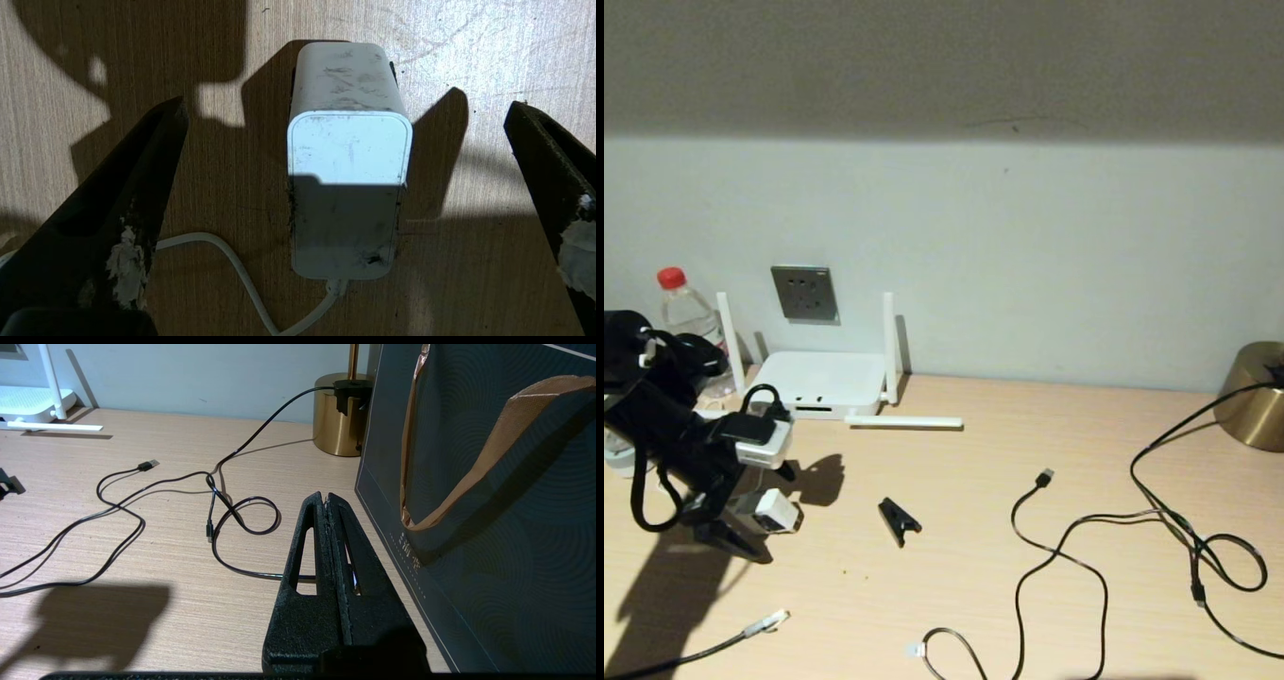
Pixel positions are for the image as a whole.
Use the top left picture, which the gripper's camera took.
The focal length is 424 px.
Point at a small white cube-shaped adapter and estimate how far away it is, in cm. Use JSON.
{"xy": [347, 165], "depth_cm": 9.5}
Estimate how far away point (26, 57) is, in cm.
14.2
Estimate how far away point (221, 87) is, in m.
0.145
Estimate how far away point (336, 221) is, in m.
0.103
